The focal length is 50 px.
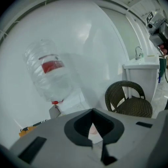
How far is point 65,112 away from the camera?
271 millimetres

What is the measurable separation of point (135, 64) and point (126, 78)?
11.98 inches

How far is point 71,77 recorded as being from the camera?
55.3 centimetres

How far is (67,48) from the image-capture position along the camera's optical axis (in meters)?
0.485

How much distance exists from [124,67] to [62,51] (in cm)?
88.7

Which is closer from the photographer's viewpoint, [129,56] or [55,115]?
[55,115]

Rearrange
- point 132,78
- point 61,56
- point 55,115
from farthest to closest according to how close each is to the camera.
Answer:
point 132,78, point 61,56, point 55,115

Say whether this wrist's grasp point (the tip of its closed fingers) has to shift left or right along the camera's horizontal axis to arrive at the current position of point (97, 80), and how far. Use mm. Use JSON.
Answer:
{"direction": "right", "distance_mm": 147}

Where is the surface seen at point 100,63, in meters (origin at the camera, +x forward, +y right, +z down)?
(0.569, 0.198, -0.264)

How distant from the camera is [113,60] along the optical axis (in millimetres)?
582

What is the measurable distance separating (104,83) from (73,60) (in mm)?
489

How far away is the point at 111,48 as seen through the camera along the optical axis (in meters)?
0.544

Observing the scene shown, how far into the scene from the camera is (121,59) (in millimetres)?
596

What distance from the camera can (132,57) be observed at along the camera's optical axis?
70.1cm

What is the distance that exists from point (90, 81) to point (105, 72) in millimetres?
230

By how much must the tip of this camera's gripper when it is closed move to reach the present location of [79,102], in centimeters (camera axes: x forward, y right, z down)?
(16.9, -5.3, 5.4)

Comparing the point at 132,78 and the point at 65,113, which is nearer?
the point at 65,113

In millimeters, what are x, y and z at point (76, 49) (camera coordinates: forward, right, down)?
(500, -91, -390)

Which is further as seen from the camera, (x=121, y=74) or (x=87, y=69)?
(x=121, y=74)

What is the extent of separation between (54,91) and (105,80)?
1.947ft

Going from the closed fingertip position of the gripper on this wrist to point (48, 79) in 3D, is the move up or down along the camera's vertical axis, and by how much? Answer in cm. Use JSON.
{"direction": "up", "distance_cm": 7.7}

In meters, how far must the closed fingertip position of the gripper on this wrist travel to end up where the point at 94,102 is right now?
0.611

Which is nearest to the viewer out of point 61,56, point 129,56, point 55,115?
point 55,115

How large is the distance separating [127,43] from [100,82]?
1084 mm

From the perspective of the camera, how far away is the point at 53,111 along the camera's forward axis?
28.9 cm

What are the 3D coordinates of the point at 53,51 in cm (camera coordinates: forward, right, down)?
(28.4, -21.4, -22.2)

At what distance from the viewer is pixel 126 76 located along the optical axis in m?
0.666
